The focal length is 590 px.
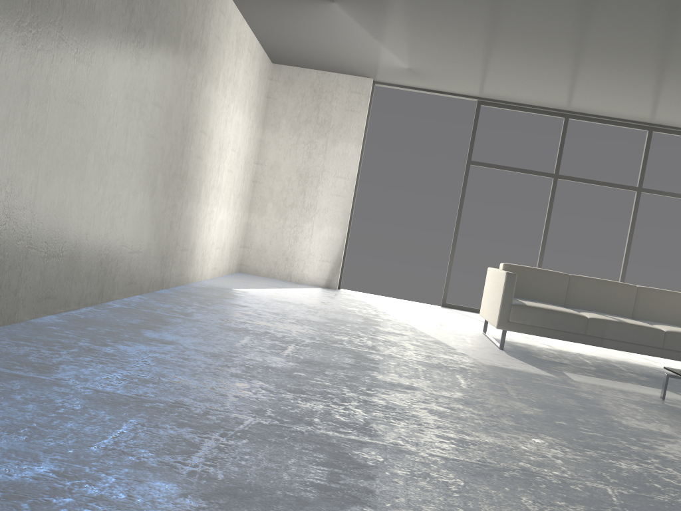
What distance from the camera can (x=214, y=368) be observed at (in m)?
2.58

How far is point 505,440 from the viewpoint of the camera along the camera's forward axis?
2260mm

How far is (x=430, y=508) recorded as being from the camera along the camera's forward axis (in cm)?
156

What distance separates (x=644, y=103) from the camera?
6053 millimetres

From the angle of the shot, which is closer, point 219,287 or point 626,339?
point 626,339

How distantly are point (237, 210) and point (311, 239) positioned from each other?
3.16 feet

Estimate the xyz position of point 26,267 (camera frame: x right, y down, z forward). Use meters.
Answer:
(-1.48, 0.06, 2.78)

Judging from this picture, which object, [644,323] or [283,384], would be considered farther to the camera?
[644,323]

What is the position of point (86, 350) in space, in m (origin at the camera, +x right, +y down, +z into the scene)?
(-1.09, 0.40, 2.52)

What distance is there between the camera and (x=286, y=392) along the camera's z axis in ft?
7.88

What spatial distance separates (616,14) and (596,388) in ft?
8.44

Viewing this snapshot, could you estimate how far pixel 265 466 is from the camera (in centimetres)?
165

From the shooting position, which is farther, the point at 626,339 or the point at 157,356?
the point at 626,339

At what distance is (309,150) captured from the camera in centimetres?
694

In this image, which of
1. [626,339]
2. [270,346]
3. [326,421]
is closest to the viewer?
[326,421]

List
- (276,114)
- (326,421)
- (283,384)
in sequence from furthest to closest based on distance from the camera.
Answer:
(276,114) → (283,384) → (326,421)

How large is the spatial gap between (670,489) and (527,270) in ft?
10.3

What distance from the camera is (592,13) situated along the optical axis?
4174mm

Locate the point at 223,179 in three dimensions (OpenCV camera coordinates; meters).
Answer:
(-1.14, -0.74, 5.78)

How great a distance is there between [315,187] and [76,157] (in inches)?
159

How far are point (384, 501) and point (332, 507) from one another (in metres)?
0.16

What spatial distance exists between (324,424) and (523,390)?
5.02 feet

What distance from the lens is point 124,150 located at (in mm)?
3576
